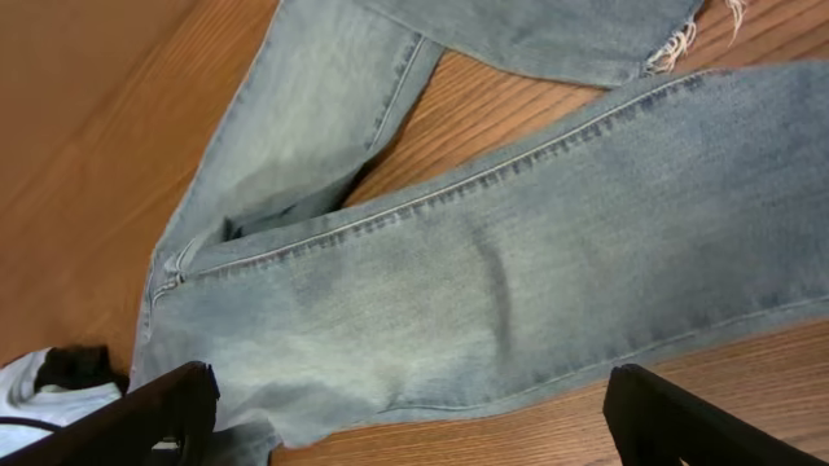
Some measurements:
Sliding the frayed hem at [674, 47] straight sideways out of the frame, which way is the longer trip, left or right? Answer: left
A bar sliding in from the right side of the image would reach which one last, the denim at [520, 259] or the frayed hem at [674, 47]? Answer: the denim
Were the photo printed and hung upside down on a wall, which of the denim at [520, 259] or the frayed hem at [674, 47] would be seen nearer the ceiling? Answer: the denim
